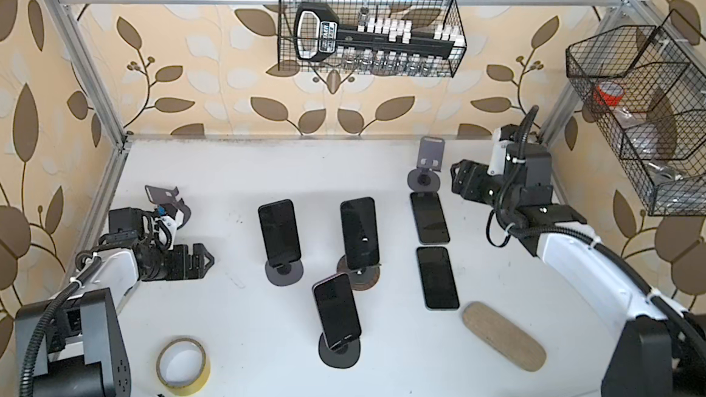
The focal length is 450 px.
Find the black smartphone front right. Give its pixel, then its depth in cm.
(430, 219), 105.8 cm
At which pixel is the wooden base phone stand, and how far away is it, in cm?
(363, 279), 96.4 cm
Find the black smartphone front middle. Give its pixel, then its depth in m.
(336, 306), 0.789 m
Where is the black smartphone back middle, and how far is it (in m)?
(357, 214), 0.880 m
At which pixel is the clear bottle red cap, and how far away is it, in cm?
(630, 124), 70.8 cm
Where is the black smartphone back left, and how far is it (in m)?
(283, 234), 0.911 m
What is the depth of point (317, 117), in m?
1.211
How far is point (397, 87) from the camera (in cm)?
113.4
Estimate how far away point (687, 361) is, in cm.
47.1
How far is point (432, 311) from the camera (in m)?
0.915
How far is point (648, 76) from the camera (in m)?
0.851
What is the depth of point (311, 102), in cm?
117.4
